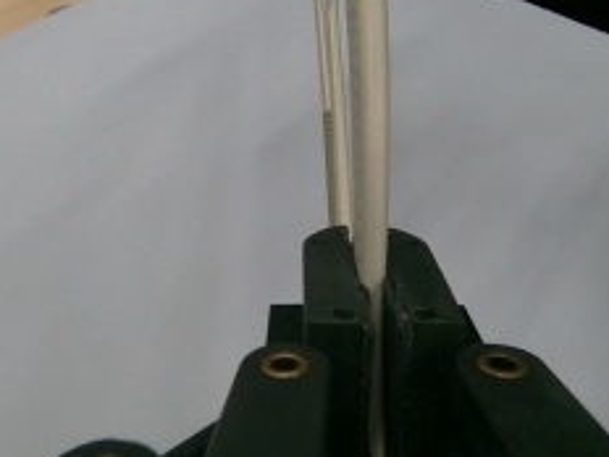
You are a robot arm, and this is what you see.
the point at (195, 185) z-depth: 32.0 centimetres
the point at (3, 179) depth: 31.5 centimetres
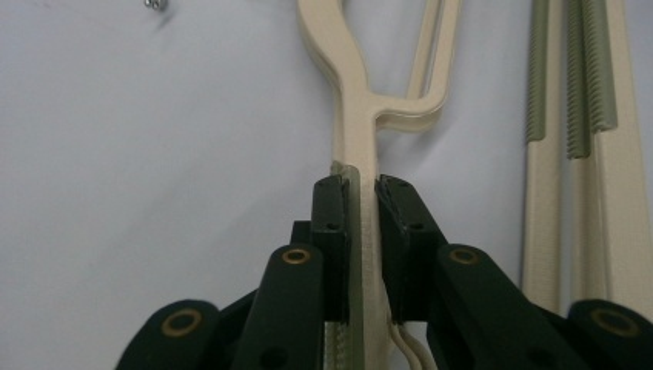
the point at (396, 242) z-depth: 7.9 centimetres
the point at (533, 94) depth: 12.9 centimetres
